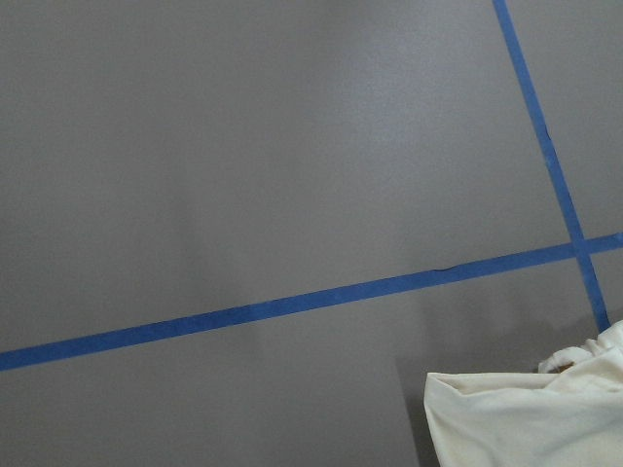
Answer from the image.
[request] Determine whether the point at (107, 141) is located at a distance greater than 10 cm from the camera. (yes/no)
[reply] yes
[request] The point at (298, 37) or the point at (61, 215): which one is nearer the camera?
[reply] point at (61, 215)
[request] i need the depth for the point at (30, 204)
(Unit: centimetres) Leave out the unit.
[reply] 26.8
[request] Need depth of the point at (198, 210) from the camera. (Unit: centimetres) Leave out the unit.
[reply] 27.8
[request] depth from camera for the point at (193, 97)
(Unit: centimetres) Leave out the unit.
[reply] 29.2
